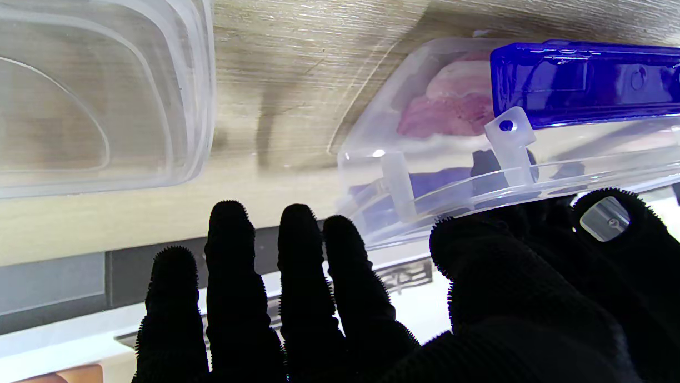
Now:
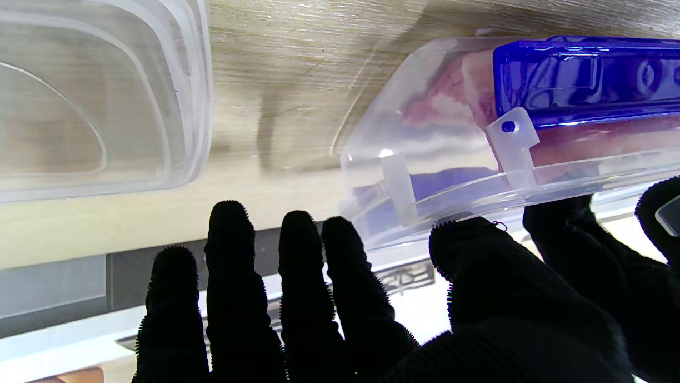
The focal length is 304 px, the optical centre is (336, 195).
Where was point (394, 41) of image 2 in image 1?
[393, 41]
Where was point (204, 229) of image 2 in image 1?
[204, 228]
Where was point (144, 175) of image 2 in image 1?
[146, 173]
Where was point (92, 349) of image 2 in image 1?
[91, 346]
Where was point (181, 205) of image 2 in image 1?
[181, 203]
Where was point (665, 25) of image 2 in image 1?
[659, 28]
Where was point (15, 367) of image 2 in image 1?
[14, 363]
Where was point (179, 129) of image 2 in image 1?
[181, 126]
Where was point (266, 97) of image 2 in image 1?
[267, 95]
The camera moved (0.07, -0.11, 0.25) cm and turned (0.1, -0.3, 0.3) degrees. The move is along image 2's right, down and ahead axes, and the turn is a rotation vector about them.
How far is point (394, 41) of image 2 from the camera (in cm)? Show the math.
Same point in image 1: (393, 41)
Lens distortion: small
Without the rotation = (393, 41) rotated by (-0.1, 0.3, -0.3) degrees = (394, 41)
Parallax in x = 394 − 394 = 0 px, too small to triangulate
Estimated depth ≈ 11.4 cm
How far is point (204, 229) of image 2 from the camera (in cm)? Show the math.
Same point in image 1: (204, 228)
Lens distortion: small
Without the rotation = (204, 228) rotated by (-0.1, 0.3, -0.3) degrees = (206, 229)
Parallax in x = 206 − 204 = 2 px, too small to triangulate
Estimated depth ≈ 36.3 cm
